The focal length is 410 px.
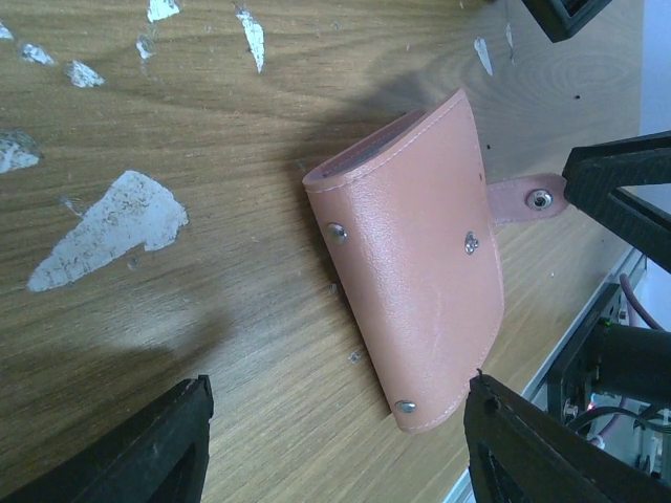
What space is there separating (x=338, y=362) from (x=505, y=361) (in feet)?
0.497

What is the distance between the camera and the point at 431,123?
0.129 metres

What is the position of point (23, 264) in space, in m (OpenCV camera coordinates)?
(-0.059, 0.002, 0.077)

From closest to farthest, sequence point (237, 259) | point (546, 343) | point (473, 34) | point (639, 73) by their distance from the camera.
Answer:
point (237, 259), point (473, 34), point (546, 343), point (639, 73)

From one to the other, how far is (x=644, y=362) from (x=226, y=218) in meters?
0.364

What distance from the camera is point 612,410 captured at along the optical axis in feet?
0.990

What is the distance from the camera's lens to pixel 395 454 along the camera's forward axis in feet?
0.562

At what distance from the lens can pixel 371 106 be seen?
0.143 meters

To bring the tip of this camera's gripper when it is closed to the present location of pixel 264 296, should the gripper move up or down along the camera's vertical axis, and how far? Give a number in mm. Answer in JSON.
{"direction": "up", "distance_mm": 23}

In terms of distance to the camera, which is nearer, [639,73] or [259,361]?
[259,361]

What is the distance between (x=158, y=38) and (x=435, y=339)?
0.123 metres

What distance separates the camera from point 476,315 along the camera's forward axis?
0.168 metres

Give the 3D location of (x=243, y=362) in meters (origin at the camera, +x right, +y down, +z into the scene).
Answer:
(-0.025, 0.029, 0.114)

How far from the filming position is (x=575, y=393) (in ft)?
1.072

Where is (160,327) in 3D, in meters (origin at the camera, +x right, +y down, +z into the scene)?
(-0.041, 0.017, 0.097)

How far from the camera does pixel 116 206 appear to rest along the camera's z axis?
3.45 inches

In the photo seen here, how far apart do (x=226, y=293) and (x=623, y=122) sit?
1.583 feet

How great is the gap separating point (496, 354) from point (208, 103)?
8.21 inches

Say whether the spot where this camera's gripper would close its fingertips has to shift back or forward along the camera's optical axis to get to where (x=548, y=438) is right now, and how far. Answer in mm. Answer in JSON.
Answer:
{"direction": "back", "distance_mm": 32}

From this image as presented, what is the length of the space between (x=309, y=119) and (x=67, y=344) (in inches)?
3.38

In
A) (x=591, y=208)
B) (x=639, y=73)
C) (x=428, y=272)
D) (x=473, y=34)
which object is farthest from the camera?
(x=639, y=73)

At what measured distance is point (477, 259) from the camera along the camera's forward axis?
16.4 cm

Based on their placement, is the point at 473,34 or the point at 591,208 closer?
the point at 591,208

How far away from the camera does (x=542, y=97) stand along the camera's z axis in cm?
25.8

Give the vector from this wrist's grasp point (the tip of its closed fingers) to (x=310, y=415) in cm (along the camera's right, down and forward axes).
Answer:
(-0.8, 1.8, 3.8)

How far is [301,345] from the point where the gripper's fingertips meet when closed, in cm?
3.6

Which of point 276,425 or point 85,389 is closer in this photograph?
point 85,389
